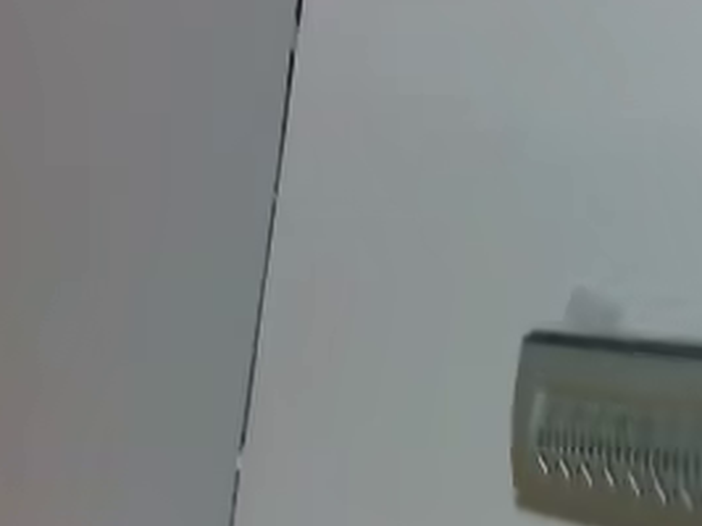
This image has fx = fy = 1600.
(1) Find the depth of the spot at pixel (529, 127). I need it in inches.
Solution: 34.1 inches
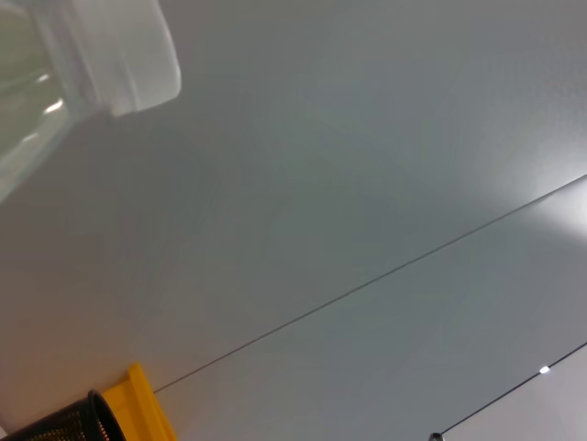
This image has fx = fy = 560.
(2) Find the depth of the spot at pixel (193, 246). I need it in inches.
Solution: 18.6 inches
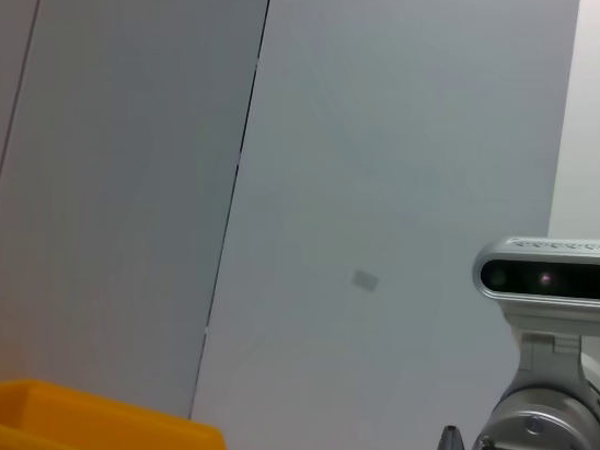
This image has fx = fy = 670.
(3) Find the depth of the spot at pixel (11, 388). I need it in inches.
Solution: 21.0 inches
